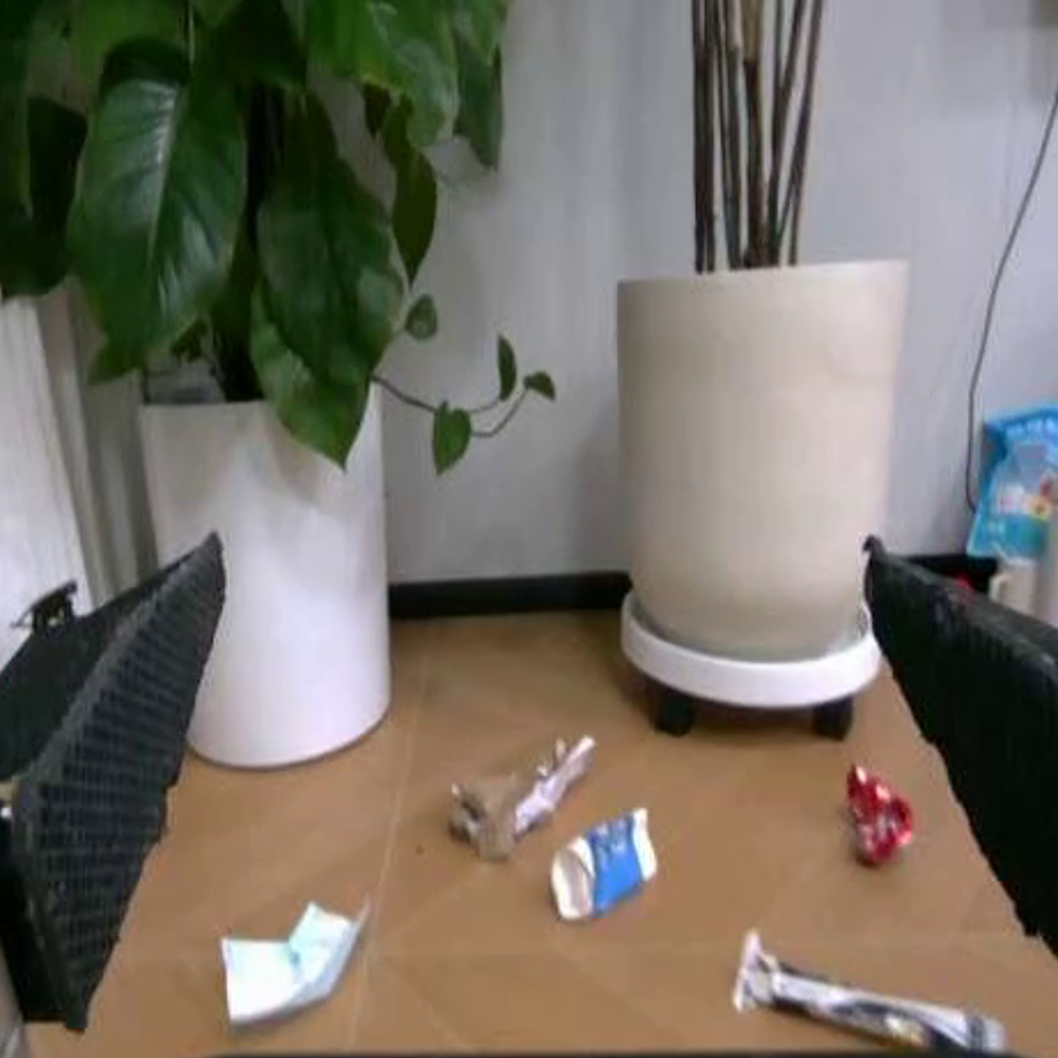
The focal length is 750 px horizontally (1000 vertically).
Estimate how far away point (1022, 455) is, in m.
1.35
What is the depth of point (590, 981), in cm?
73.8
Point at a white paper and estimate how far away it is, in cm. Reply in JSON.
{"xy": [274, 976], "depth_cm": 74.4}
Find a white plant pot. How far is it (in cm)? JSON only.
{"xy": [753, 372], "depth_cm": 96.9}
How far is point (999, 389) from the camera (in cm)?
142.7
